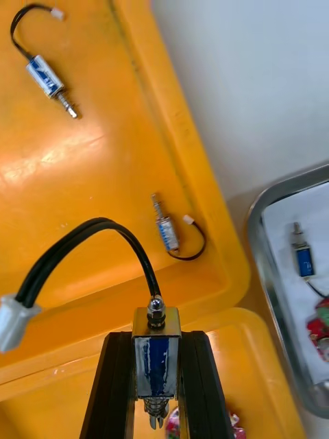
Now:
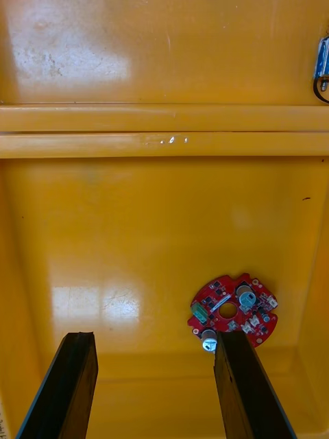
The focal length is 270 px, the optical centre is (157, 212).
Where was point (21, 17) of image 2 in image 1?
out of view
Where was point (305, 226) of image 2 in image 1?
[229, 346]
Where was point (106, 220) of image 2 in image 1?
[67, 392]
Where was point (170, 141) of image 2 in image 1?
[54, 373]
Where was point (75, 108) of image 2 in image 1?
out of view
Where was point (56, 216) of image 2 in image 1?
[30, 400]
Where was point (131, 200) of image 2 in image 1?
[78, 373]
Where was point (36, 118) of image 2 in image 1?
out of view
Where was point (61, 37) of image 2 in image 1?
out of view
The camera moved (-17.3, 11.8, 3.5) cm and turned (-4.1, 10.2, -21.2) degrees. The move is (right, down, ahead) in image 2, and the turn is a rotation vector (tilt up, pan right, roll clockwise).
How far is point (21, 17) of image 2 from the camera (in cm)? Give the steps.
Same point in image 1: out of view, so can't triangulate
Estimated depth: about 20.3 cm
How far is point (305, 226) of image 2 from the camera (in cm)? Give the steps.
Same point in image 1: (229, 346)
Lens distortion: small
Corrected for the turn = (229, 346) rotated by (4.1, -10.2, 21.2) degrees = (132, 329)
Parallax in x = 132 - 305 = -173 px
Pixels from centre = 132 - 157 = -25 px
Depth = (focal length * move right - pixels from centre * move ahead) / parallax = (270 * (-17.3) - (-25) * 3.5) / (-173) = (-4671 - (-87.5)) / (-173) = -4583.5 / (-173) = 26.5 cm
